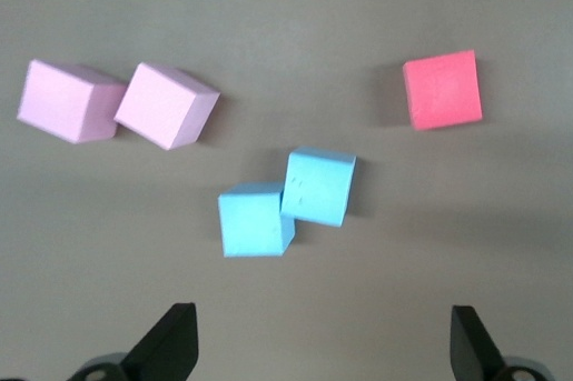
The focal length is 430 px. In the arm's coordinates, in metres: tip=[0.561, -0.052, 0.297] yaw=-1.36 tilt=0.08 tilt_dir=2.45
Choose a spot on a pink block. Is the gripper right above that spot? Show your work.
Pink block: pixel (442, 83)
Spot straight below the gripper: (359, 185)
Error right in the picture ≈ 0.078 m
Error up in the picture ≈ 0.103 m
Picture right, in the arm's axes = (cos(yaw), sin(yaw)) = (cos(-1.36), sin(-1.36)) = (0.209, -0.978)
Picture up, in the arm's axes = (-sin(yaw), cos(yaw)) = (0.978, 0.209)
Move = error right × picture right + error up × picture up = 0.078 × (0.209, -0.978) + 0.103 × (0.978, 0.209) = (0.117, -0.055) m
Target = tip + move = (0.561, -0.052) + (0.117, -0.055) = (0.678, -0.107) m
Distance to move = √(0.117² + (-0.055)²) = 0.129 m
Lined up (within 0.02 m)? 0.129 ≥ 0.02, so no
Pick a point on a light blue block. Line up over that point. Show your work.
Light blue block: pixel (318, 178)
Spot straight below the gripper: (359, 185)
Error right in the picture ≈ -0.035 m
Error up in the picture ≈ 0.019 m
Picture right, in the arm's axes = (cos(yaw), sin(yaw)) = (cos(-1.36), sin(-1.36)) = (0.209, -0.978)
Picture up, in the arm's axes = (-sin(yaw), cos(yaw)) = (0.978, 0.209)
Move = error right × picture right + error up × picture up = -0.035 × (0.209, -0.978) + 0.019 × (0.978, 0.209) = (0.011, 0.038) m
Target = tip + move = (0.561, -0.052) + (0.011, 0.038) = (0.572, -0.014) m
Distance to move = √(0.011² + 0.038²) = 0.040 m
Lined up before moving (within 0.02 m)? 0.040 ≥ 0.02, so no
